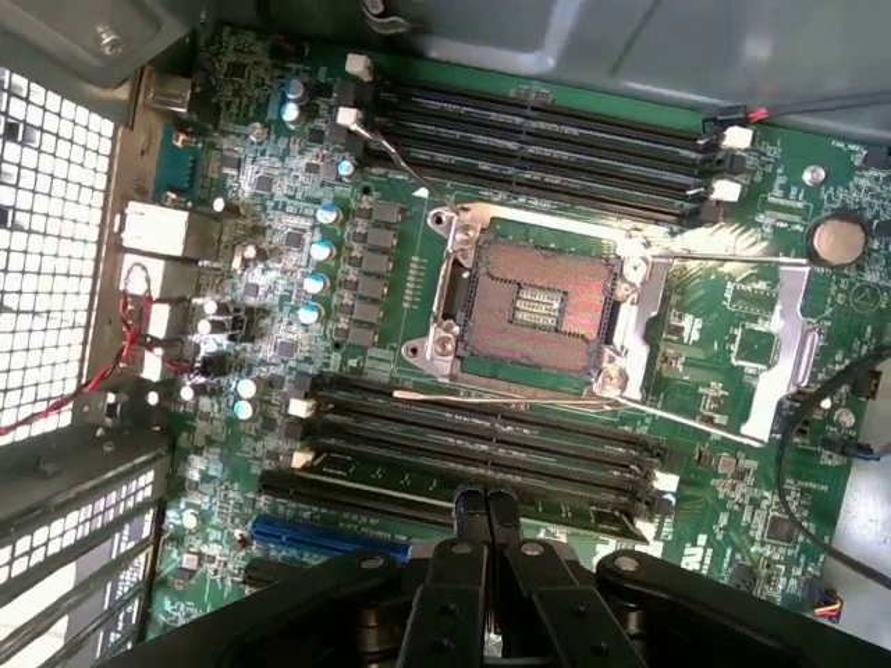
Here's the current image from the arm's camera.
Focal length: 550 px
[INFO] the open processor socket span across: 59 mm
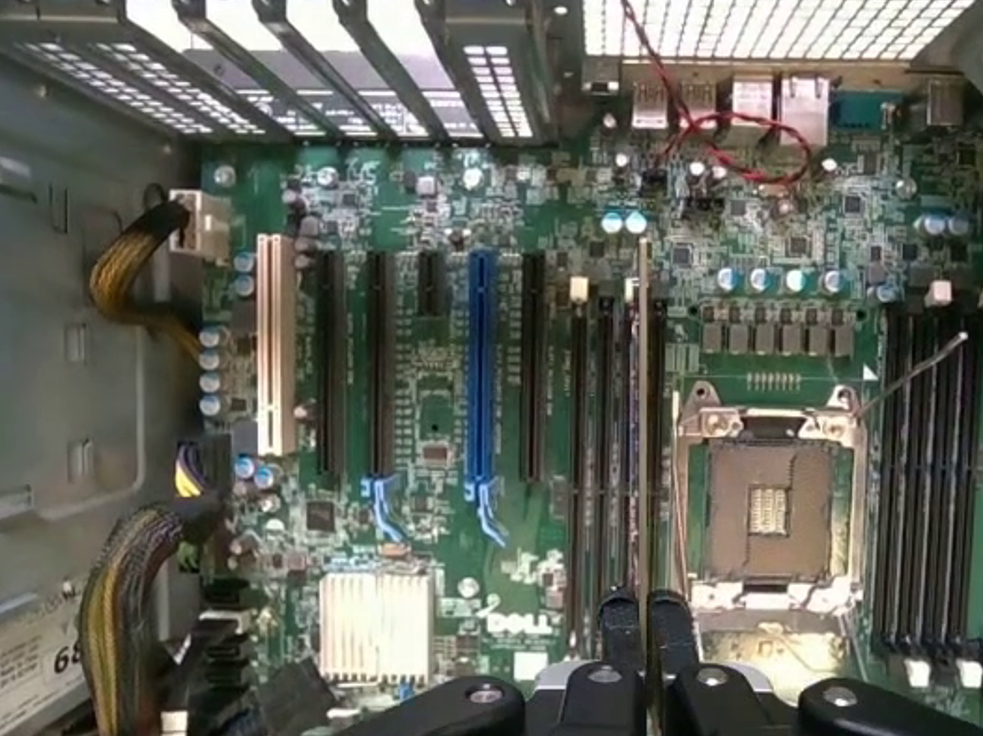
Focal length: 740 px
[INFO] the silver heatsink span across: 47 mm
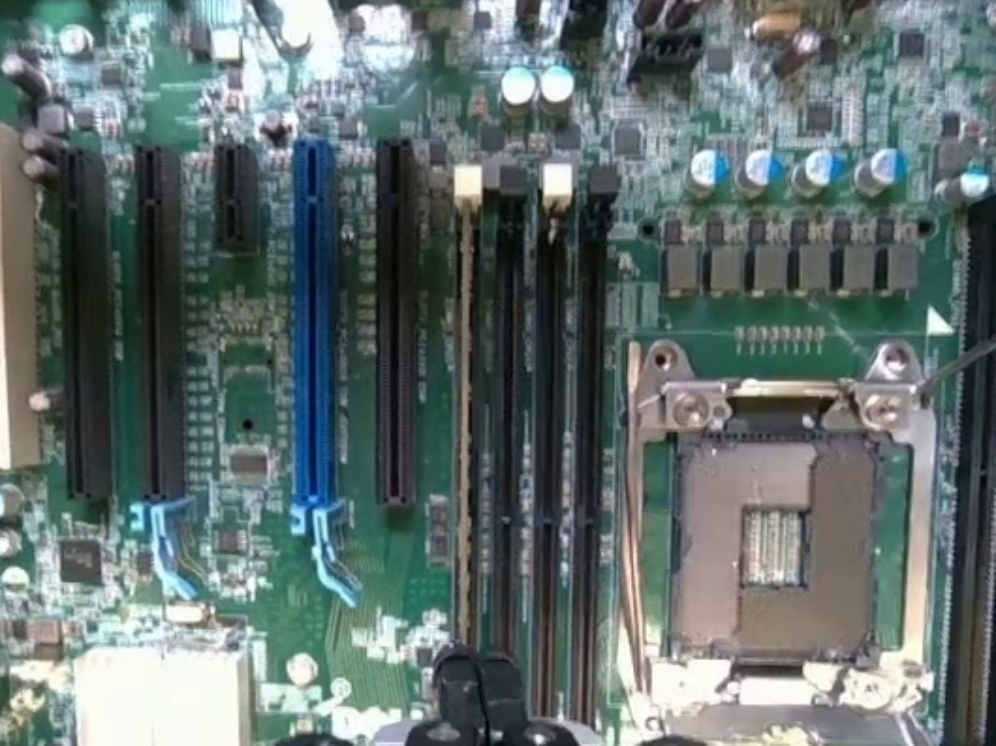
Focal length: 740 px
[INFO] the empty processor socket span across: 49 mm
